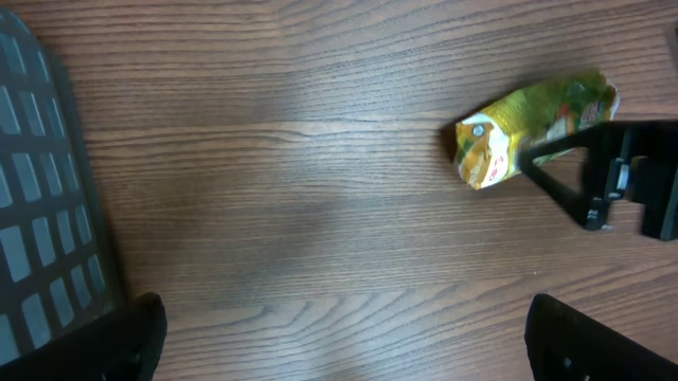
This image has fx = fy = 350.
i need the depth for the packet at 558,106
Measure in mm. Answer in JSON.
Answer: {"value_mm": 276}
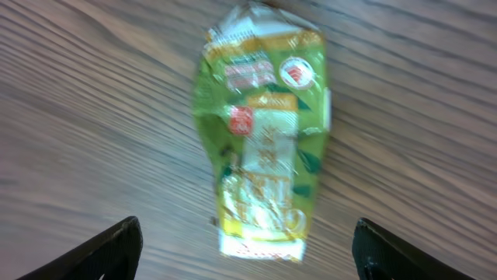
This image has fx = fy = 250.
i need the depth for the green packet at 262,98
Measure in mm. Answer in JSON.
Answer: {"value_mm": 117}
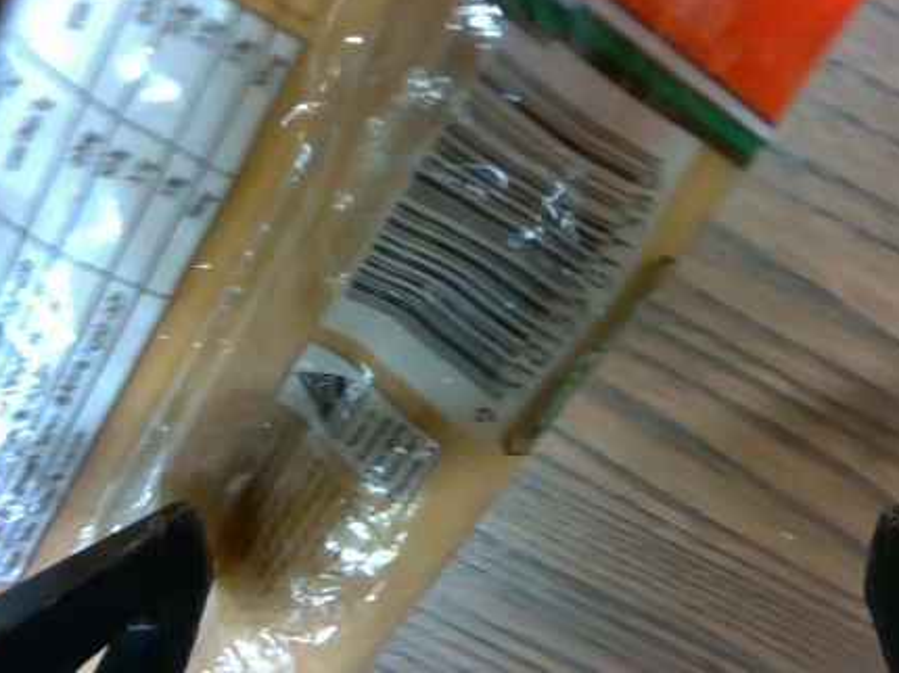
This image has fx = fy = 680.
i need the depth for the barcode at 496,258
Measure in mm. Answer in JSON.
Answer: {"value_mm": 97}
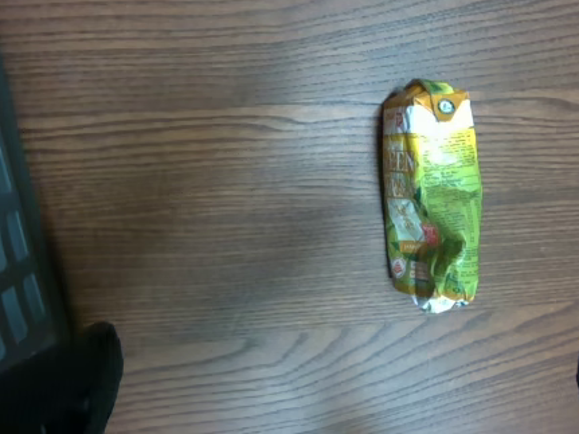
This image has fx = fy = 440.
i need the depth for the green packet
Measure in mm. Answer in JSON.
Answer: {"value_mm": 258}
